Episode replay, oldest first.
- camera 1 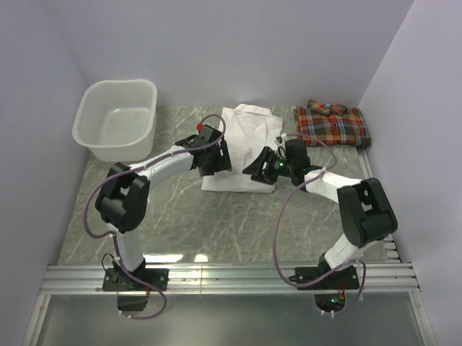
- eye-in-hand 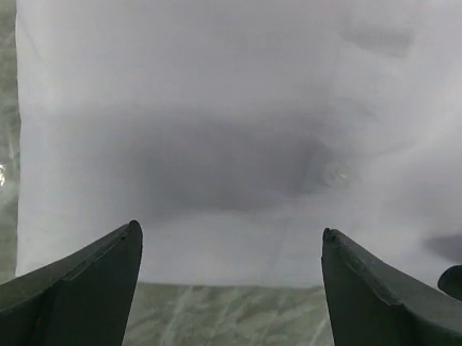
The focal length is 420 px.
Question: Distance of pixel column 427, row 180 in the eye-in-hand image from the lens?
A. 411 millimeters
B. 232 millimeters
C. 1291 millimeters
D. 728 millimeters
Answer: B. 232 millimeters

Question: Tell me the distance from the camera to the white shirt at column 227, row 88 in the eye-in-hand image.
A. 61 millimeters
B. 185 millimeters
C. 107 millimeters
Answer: B. 185 millimeters

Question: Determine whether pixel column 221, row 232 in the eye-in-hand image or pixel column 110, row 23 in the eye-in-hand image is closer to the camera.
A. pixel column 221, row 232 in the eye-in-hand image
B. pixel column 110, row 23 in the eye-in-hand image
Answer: B. pixel column 110, row 23 in the eye-in-hand image

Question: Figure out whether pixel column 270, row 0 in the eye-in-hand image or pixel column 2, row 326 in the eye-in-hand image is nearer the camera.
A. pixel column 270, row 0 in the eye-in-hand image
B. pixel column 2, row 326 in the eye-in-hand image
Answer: B. pixel column 2, row 326 in the eye-in-hand image

